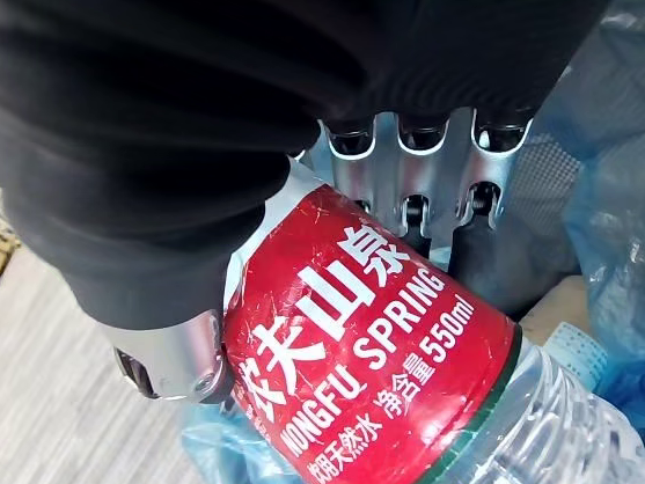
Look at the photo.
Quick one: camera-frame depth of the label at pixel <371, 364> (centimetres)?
Approx. 6.7 cm.
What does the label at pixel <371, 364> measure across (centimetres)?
Approx. 5.5 cm.
